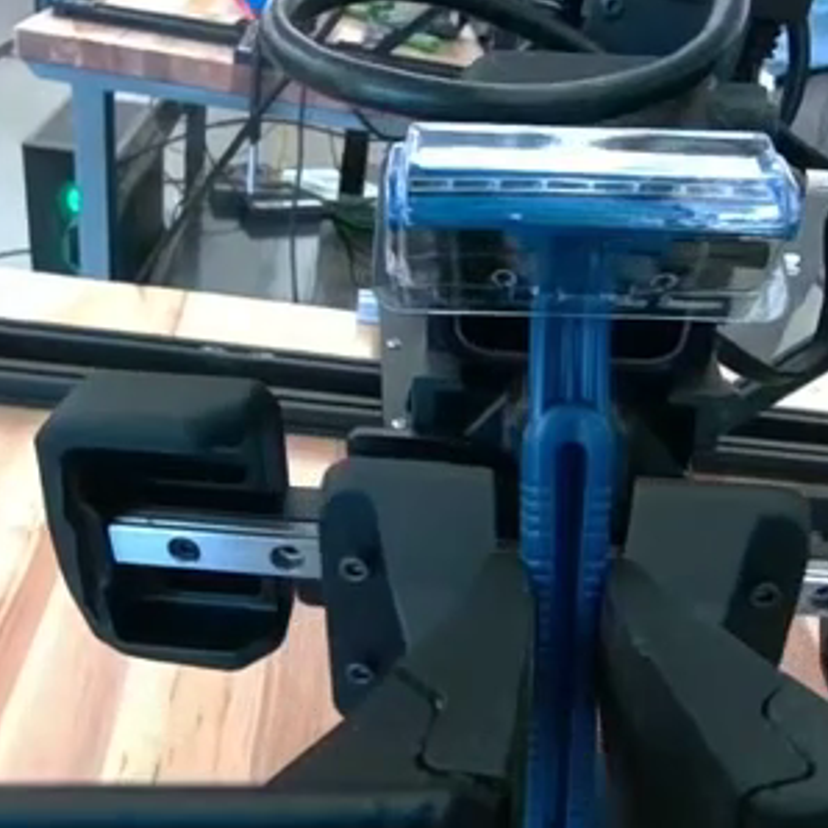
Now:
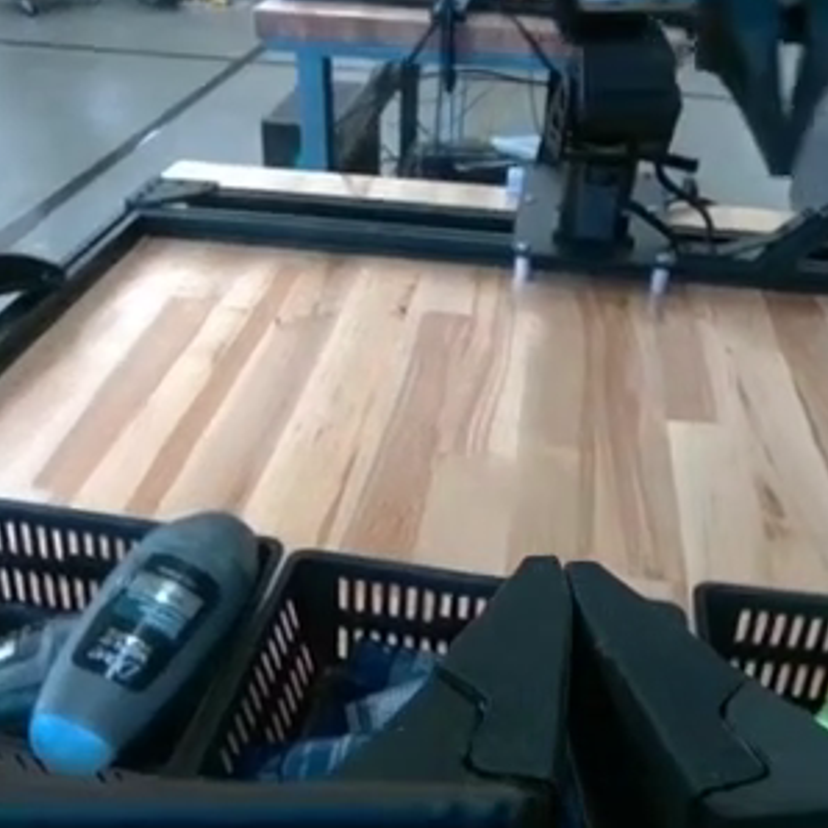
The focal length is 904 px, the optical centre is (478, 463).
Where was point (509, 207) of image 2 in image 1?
[368, 351]
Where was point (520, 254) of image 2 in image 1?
[397, 437]
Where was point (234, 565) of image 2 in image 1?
out of view
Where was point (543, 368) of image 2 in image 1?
hidden
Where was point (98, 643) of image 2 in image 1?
out of view
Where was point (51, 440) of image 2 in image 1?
out of view
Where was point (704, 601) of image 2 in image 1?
out of view
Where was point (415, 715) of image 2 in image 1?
on the gripper
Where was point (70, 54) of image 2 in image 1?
out of view
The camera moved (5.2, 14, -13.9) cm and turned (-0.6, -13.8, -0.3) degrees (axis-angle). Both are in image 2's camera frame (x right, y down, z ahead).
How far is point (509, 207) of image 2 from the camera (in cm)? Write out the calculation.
Match in image 1: (368, 351)
Lens distortion: small
Without the rotation = (368, 351) rotated by (0.6, 13.8, 0.3) degrees = (587, 341)
Shift in y = 341 - 207 = 134 px
Pixels from centre = 341 - 463 = -122 px
Depth = (focal length · move down - pixels from centre · move ahead) / shift = (904 · 14 - (-122) · (-13.9)) / 134 = (12656 - 1695.8) / 134 = 10960.2 / 134 = 81.8 cm
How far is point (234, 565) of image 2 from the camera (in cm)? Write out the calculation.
Match in image 1: out of view, so can't triangulate
Estimated depth ≈ 33.4 cm
